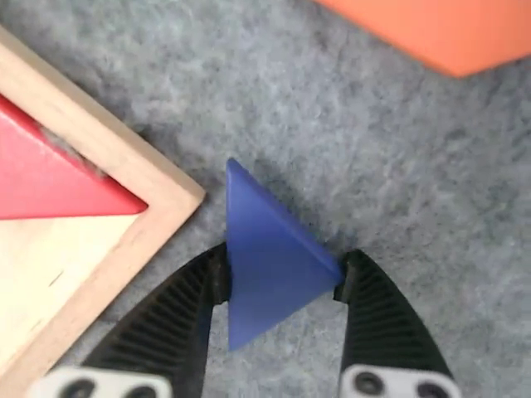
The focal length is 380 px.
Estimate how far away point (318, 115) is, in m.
0.110
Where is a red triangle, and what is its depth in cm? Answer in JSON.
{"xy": [45, 182], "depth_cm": 10.9}
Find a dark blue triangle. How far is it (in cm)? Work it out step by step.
Location: (283, 269)
Opposite edges: (228, 254), (327, 252)
Span in the image = √((327 - 228)² + (254 - 252)²) = 99 px
Actual span ≈ 3.1 cm
Distance = focal length · actual span / span in the image = 380 · 3.1 / 99 = 11.9 cm
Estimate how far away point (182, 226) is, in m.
0.126
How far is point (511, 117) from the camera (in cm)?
11.1
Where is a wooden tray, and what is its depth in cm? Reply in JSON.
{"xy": [65, 267], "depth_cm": 12.7}
